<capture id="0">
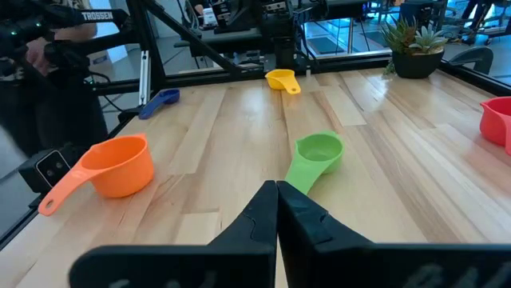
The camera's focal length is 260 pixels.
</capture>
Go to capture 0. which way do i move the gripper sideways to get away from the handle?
right

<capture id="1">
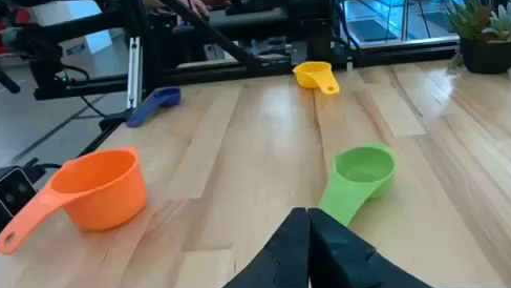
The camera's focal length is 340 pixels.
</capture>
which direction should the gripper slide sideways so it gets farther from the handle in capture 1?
right

